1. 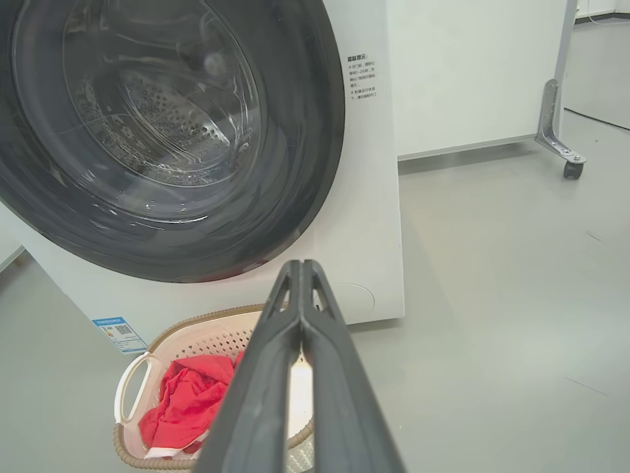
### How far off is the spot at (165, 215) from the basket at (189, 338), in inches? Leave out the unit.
8.6

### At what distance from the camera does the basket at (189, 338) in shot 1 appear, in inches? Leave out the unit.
21.6

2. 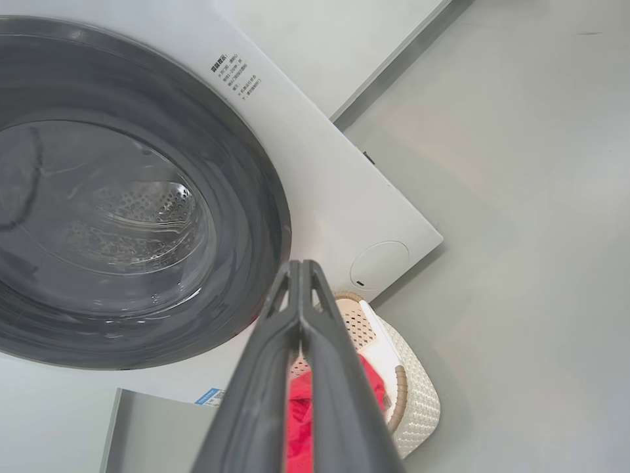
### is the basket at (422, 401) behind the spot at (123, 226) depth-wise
no

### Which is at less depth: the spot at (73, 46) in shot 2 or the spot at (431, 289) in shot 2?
spot at (73, 46) in shot 2

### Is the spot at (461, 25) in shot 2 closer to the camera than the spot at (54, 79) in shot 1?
no

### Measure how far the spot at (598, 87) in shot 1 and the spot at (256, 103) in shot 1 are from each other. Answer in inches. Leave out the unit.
71.8

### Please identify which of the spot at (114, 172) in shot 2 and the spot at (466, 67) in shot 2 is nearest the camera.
spot at (114, 172) in shot 2

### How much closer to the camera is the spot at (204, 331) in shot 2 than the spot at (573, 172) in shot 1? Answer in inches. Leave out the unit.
16.1

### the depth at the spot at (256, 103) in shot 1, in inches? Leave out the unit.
16.1

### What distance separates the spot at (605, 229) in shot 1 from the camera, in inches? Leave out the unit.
28.5

